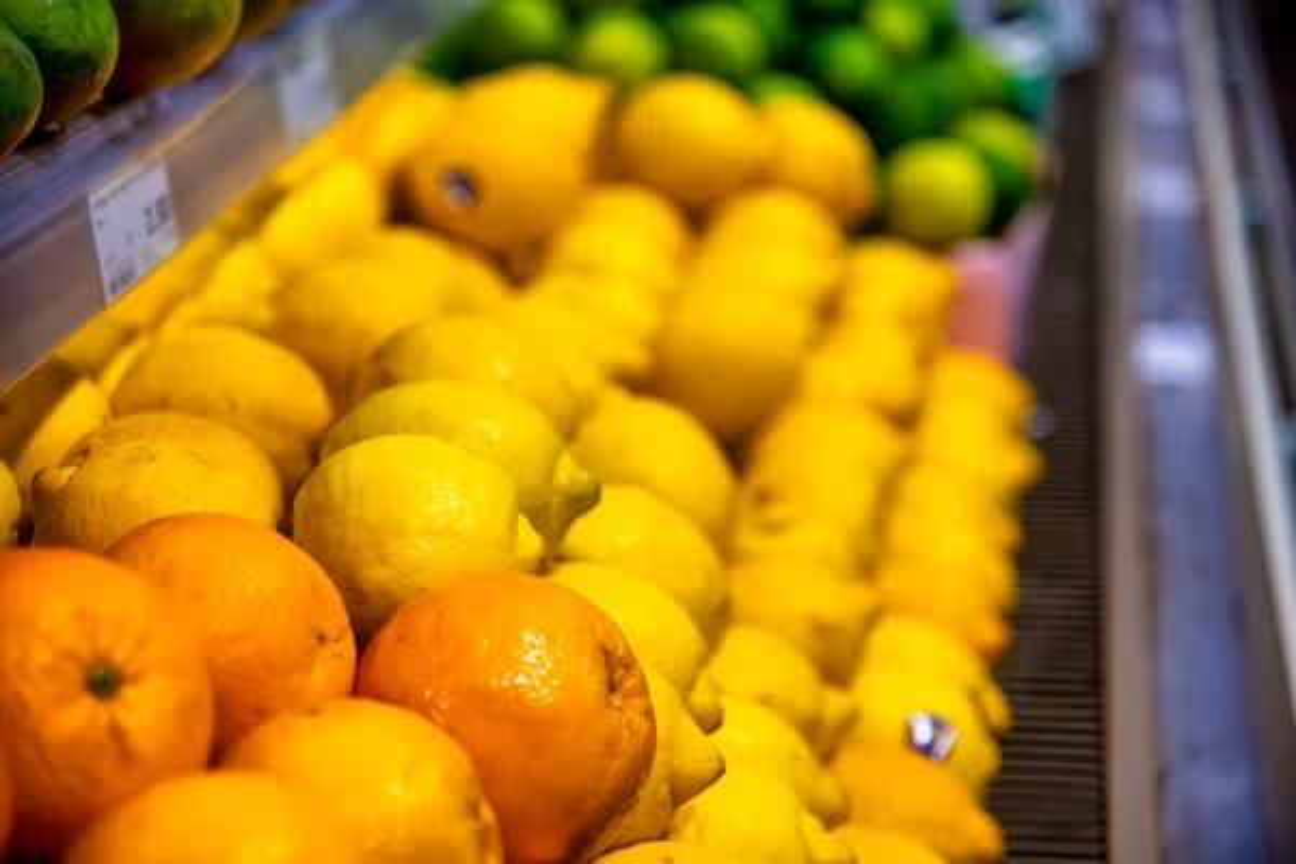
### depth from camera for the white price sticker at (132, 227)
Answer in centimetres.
Around 83.4 centimetres.

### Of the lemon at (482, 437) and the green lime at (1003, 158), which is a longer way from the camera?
Farther: the green lime

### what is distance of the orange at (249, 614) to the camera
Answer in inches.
Around 27.1 inches.

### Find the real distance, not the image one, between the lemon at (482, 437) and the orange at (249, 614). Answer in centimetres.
Roughly 13.8 centimetres.

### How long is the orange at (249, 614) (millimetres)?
About 67 millimetres, I think.

